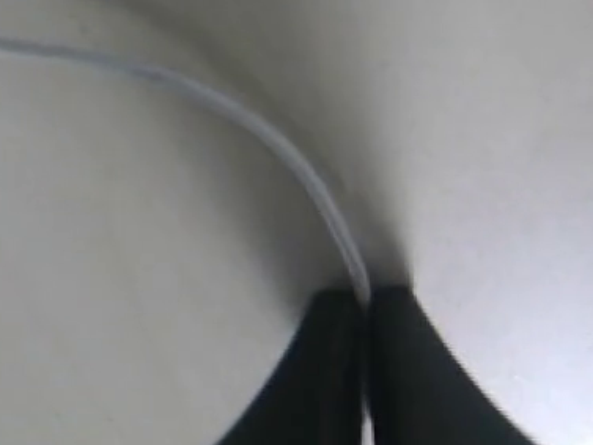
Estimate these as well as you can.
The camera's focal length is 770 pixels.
What distance is the spot at [208, 422] from the camera at? Answer: 0.147 meters
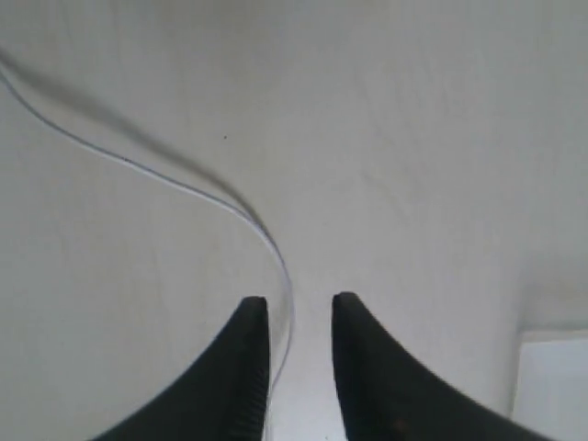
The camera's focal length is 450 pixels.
What distance is the spot at [333, 18] from the camera at? Answer: 0.145 meters
